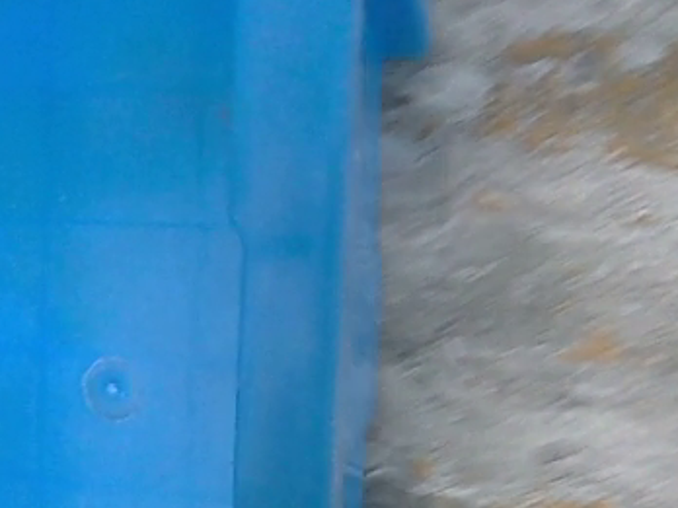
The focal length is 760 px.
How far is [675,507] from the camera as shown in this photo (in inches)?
6.57

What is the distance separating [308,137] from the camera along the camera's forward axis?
67mm

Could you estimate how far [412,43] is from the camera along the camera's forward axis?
0.563ft

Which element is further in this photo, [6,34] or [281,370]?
[6,34]

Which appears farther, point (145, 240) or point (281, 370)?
point (145, 240)

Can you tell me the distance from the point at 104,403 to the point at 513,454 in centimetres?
9.9

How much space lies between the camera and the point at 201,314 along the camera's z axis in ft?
0.596

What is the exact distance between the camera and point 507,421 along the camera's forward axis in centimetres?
17.4

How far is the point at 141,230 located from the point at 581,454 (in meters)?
0.114

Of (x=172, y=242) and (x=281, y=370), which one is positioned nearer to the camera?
(x=281, y=370)

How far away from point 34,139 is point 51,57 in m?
0.021

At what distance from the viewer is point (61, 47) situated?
7.44 inches

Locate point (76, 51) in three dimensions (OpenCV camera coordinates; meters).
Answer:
(-0.066, -0.051, 0.188)

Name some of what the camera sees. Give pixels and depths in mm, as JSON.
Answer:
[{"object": "blue bin", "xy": [65, 228], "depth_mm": 188}]

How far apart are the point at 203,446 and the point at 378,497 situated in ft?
0.143

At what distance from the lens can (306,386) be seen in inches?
2.65

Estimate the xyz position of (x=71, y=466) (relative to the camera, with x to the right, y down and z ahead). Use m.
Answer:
(-0.069, 0.055, 0.187)

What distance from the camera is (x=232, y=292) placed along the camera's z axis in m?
0.180
